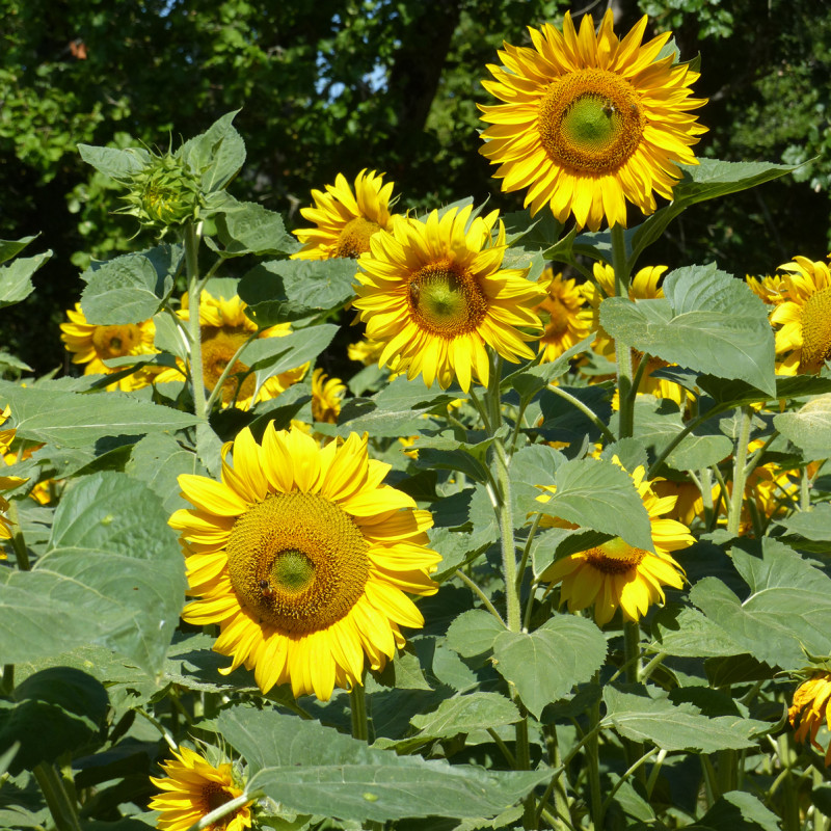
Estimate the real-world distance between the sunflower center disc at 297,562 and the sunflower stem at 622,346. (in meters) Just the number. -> 0.55
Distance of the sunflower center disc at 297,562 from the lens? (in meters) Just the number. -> 1.47
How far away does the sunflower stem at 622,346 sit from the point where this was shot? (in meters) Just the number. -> 1.82
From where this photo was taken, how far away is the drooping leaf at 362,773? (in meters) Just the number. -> 1.22
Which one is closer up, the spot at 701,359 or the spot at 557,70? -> spot at 701,359
